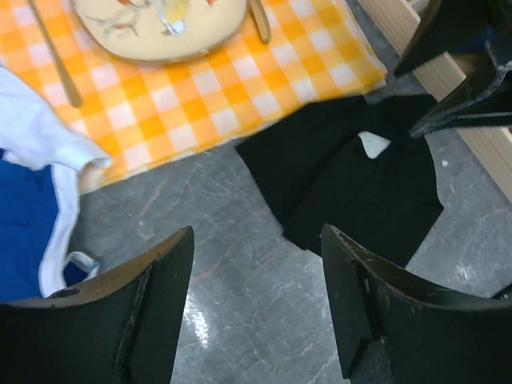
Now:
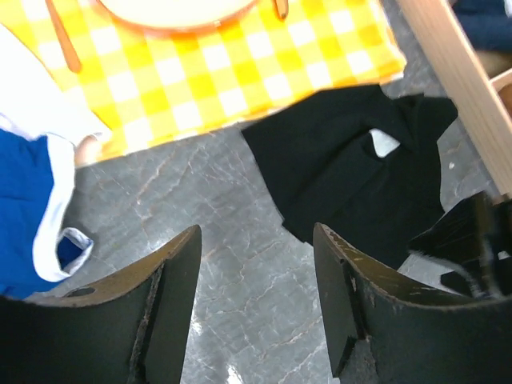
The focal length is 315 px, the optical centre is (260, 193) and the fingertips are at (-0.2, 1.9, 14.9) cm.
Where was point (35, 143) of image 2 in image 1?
[40, 172]
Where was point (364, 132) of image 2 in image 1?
[353, 136]
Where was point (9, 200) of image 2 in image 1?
[13, 228]
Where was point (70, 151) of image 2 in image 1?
[73, 177]
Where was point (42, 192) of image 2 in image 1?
[48, 218]
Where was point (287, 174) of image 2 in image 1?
[282, 184]
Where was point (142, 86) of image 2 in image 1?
[139, 114]
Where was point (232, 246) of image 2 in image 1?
[235, 259]
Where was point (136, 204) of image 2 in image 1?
[138, 225]
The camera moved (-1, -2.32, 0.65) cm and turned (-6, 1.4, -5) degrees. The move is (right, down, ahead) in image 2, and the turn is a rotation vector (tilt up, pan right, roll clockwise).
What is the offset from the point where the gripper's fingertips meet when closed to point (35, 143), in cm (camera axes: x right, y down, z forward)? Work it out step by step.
In image 1: (40, 172)
Lens distortion: small
Without the rotation = (40, 172) rotated by (6, -1.4, 5) degrees = (29, 118)
Shift in y = 118 - 143 = -25 px
Pixels from centre = 118 - 193 = -75 px
Depth = (focal length * move down - pixels from centre * move ahead) / shift = (315 * (-2.32) - (-75) * 0.65) / (-25) = (-730.8 - (-48.75)) / (-25) = -682.05 / (-25) = 27.3 cm
Right of the camera: about -19.8 cm
Down from the camera: about -4.4 cm
From the fingertips = (right, down, depth) - fingertips = (-19.8, -4.4, 27.3) - (-0.2, 1.9, 14.9) = (-19.6, -6.3, 12.4) cm
Would closing now pinch that exact spot? no
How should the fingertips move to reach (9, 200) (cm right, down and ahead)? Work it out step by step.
In image 1: (13, 228)
Lens distortion: small
Without the rotation = (13, 228) rotated by (6, -1.4, 5) degrees = (0, 173)
Shift in y = 173 - 200 = -27 px
Pixels from centre = 173 - 193 = -20 px
Depth = (focal length * move down - pixels from centre * move ahead) / shift = (315 * (-2.32) - (-20) * 0.65) / (-27) = (-730.8 - (-13)) / (-27) = -717.8 / (-27) = 26.6 cm
Right of the camera: about -21.6 cm
Down from the camera: about 0.6 cm
From the fingertips = (right, down, depth) - fingertips = (-21.6, 0.6, 26.6) - (-0.2, 1.9, 14.9) = (-21.4, -1.3, 11.7) cm
Would closing now pinch that exact spot? no
